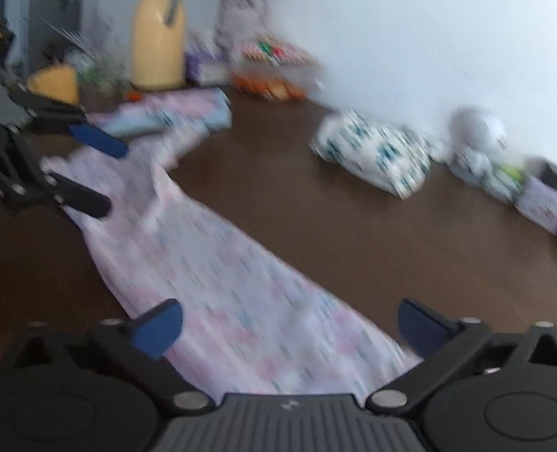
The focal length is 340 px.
Q: Estimate the camera's range to the spot at pixel (x=19, y=96). In inches, please.
A: 8.7 inches
Q: Estimate the camera's range to the yellow flask @ (x=157, y=44). In inches, please.
A: 27.0 inches
Q: Estimate the camera's range to the small white round gadget @ (x=478, y=135). In inches, please.
A: 19.6 inches
Q: Estimate the camera's range to the spot at pixel (x=393, y=58). In inches, please.
A: 24.7 inches
